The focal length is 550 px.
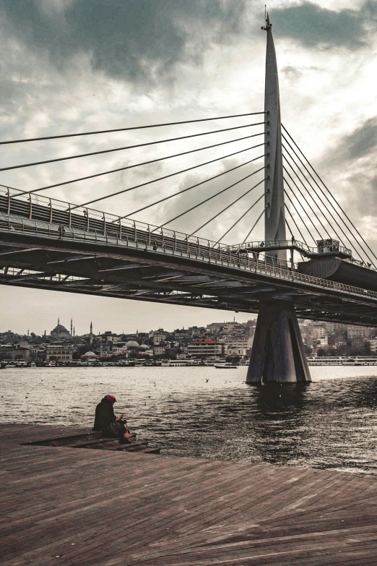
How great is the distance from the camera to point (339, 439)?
86.3 feet

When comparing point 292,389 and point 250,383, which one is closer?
point 292,389

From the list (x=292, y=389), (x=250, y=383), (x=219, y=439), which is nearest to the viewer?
(x=219, y=439)

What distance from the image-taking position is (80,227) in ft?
121

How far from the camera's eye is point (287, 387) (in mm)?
63031

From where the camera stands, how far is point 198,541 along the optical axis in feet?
21.7

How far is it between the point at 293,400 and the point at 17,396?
32517 millimetres

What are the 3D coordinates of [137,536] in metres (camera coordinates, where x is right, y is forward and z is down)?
(-0.63, 6.75, 3.13)

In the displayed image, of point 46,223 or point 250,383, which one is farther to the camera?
point 250,383

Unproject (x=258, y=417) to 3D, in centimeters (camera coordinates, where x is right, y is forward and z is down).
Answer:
(464, 3603, 885)

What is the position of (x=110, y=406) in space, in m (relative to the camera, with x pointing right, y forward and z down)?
(-2.23, 15.72, 3.55)

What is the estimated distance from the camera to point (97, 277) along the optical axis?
1799 inches

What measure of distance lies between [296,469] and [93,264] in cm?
3320

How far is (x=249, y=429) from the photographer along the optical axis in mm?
30125

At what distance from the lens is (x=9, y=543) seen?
6.42 metres

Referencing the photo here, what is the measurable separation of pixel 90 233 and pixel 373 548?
31.0m

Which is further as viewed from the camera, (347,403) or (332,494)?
(347,403)

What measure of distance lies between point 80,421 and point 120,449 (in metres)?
21.1

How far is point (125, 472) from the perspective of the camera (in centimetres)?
1066

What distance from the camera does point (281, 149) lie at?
6994 centimetres

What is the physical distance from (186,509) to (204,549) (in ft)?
5.56

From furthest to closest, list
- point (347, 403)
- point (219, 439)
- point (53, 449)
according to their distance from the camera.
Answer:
point (347, 403), point (219, 439), point (53, 449)

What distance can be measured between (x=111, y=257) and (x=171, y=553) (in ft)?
103
